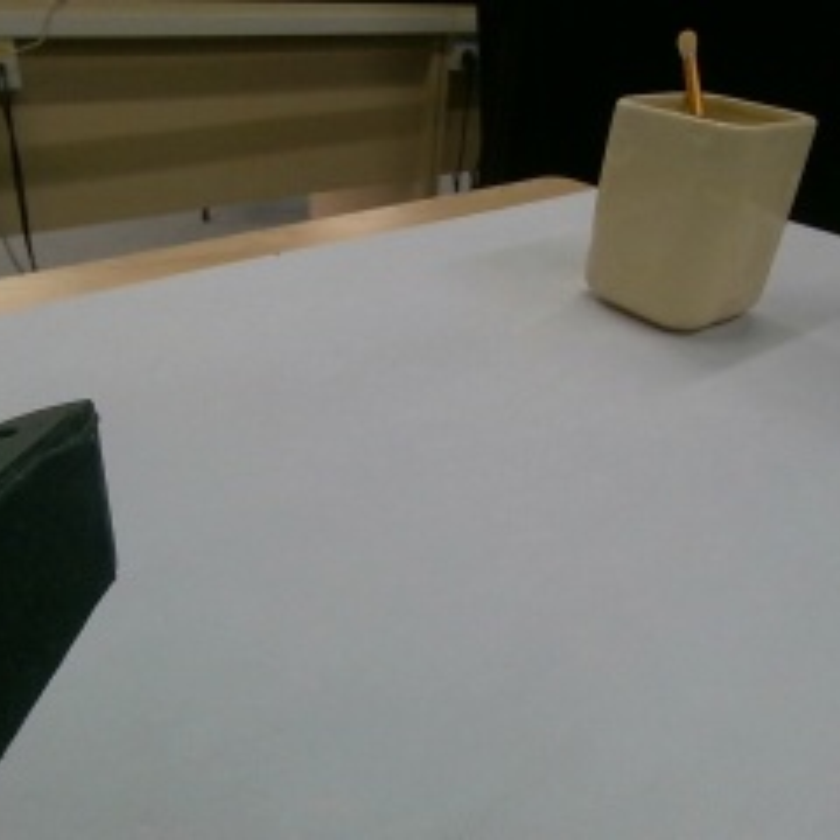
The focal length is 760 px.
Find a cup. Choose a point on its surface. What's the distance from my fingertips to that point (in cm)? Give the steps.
Where the fingertips would meet: pixel (473, 433), depth ≈ 11.2 cm
Cup: pixel (698, 208), depth ≈ 37.9 cm
Forward = object depth - fingertip depth = 37.9 - 11.2 = 26.7 cm
Right of the fingertips ≈ 13.6 cm
Down from the fingertips ≈ -10.8 cm
Straight-line distance = √(forward² + right² + down²) = √(26.7² + 13.6² + (-10.8)²) = 31.9 cm
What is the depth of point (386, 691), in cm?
21.0
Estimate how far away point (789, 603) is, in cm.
24.8
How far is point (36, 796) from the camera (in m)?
0.18
